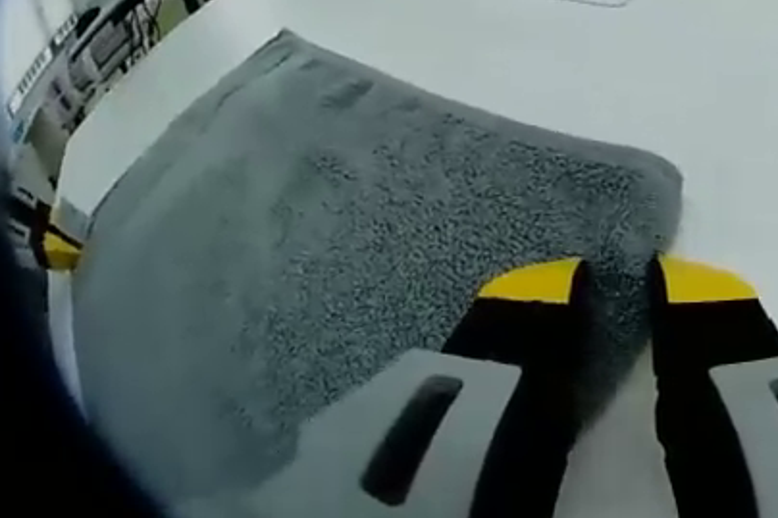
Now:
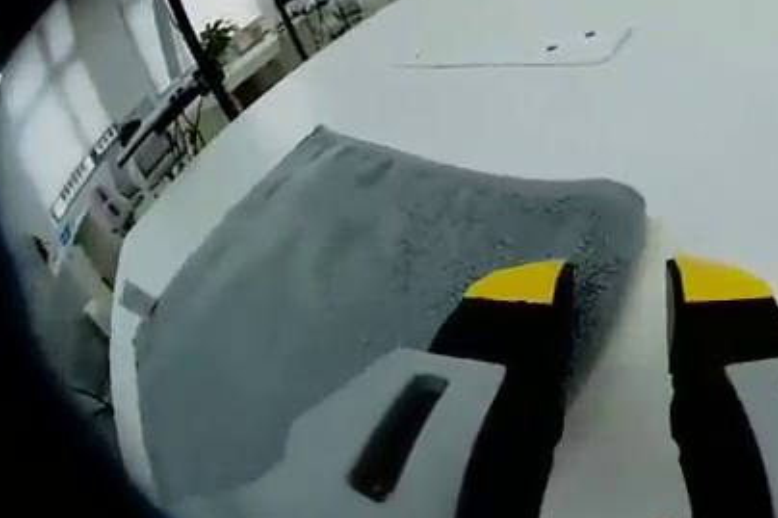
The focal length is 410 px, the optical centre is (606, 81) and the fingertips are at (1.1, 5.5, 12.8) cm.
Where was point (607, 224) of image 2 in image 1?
[631, 197]
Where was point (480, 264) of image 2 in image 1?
[481, 229]
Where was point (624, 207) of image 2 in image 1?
[652, 179]
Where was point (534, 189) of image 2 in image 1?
[544, 142]
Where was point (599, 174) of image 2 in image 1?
[620, 138]
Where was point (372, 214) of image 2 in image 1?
[344, 145]
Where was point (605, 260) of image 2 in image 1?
[628, 238]
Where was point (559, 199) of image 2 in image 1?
[573, 159]
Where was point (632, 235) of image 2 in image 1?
[663, 214]
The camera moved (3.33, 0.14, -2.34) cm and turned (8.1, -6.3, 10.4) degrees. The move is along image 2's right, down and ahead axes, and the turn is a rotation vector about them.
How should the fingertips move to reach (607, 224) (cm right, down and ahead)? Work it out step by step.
Match in image 1: (631, 197)
Lens distortion: small
Corrected for the turn = (631, 197) rotated by (-8.1, 6.3, -10.4) degrees = (707, 254)
Shift in x = 707 − 607 = 100 px
Pixels from centre = 707 − 606 = 101 px
Depth = (focal length × move right − pixels from centre × move ahead) ÷ shift = (410 × 3.33 − 101 × (-2.34)) ÷ 100 = (1365.3 − (-236.34)) ÷ 100 = 1601.64 ÷ 100 = 16.0 cm
Right of the camera ≈ 0.0 cm
Down from the camera ≈ 5.9 cm
From the fingertips = (right, down, depth) − fingertips = (0.0, 5.9, 16.0) − (1.1, 5.5, 12.8) = (-1.1, 0.4, 3.2) cm
Between the fingers? no
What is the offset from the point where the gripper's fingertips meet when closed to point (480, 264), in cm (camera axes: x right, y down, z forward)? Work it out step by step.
Match in image 1: (481, 229)
Lens distortion: too large to triangulate
Estimated depth ≈ 16.0 cm
Right of the camera ≈ -5.5 cm
Down from the camera ≈ 8.0 cm
From the fingertips = (right, down, depth) − fingertips = (-5.5, 8.0, 16.0) − (1.1, 5.5, 12.8) = (-6.6, 2.5, 3.2) cm
Between the fingers? no
